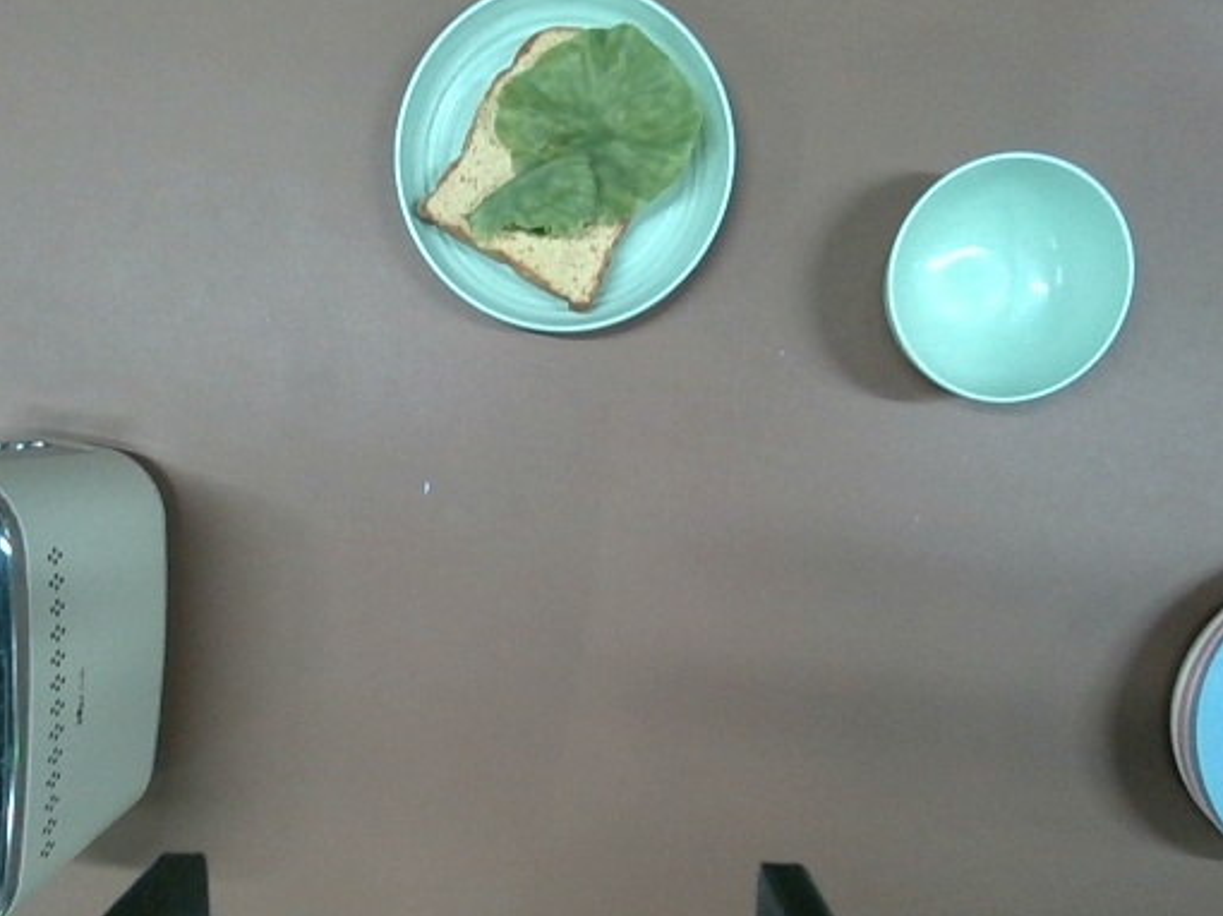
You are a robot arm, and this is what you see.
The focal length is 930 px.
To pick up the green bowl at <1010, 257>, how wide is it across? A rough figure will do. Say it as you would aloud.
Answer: fourteen centimetres
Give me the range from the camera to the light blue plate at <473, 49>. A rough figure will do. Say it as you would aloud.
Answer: fifty-five centimetres
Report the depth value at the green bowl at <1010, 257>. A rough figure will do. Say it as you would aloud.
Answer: fifty-five centimetres
